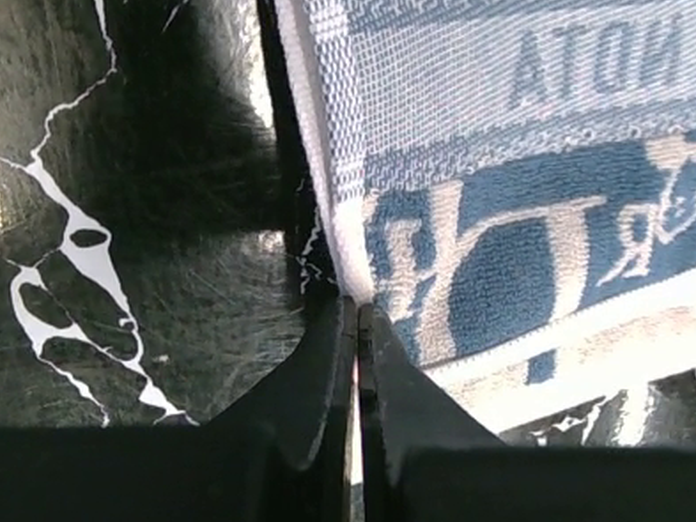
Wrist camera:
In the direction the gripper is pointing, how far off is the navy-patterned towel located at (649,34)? 5.8 centimeters
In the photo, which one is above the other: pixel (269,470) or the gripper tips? the gripper tips
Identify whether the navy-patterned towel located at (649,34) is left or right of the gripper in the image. right
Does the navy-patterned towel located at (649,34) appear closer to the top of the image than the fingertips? yes
